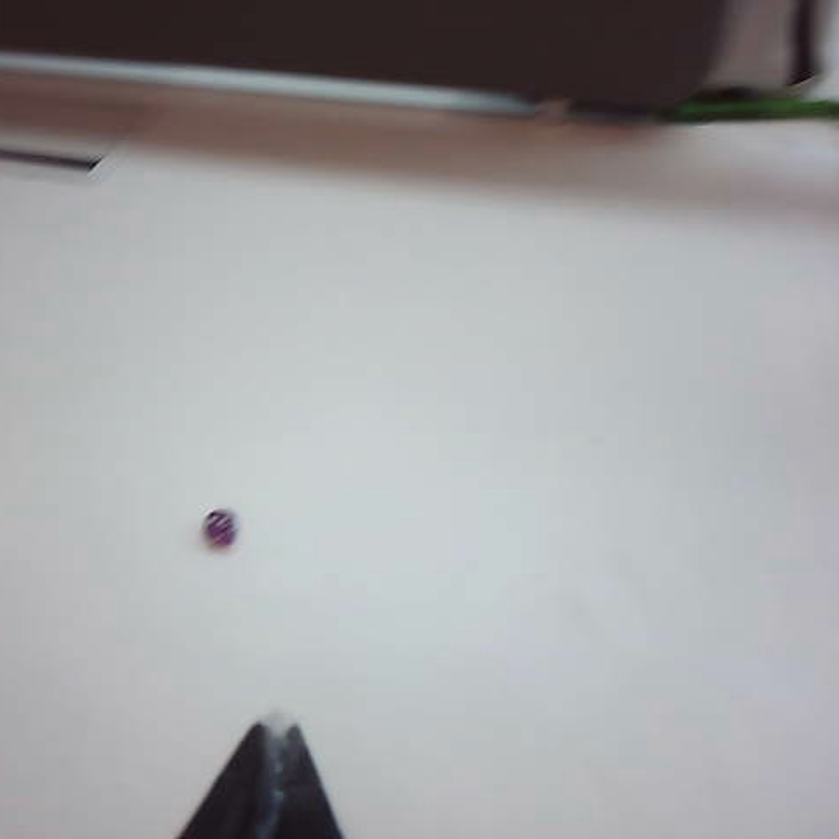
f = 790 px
**Tell the distance of the fingers tips to the tiny dark purple die at column 221, row 528.**
26.5 centimetres

